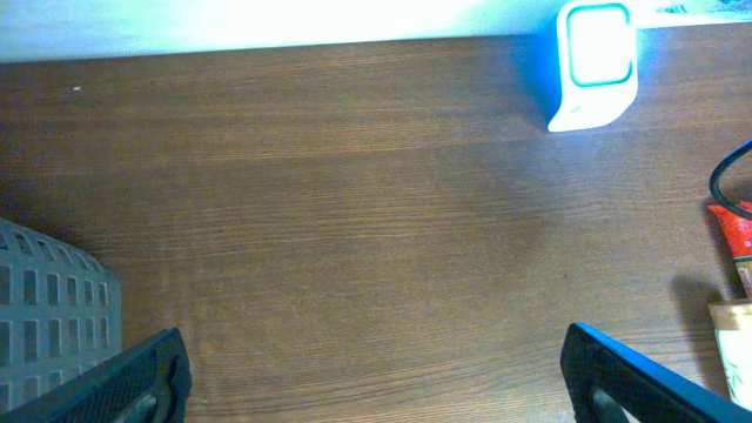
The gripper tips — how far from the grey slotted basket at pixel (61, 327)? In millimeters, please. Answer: Approximately 328 mm.
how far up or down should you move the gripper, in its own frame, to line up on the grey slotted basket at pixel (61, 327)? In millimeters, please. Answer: 141 mm down.
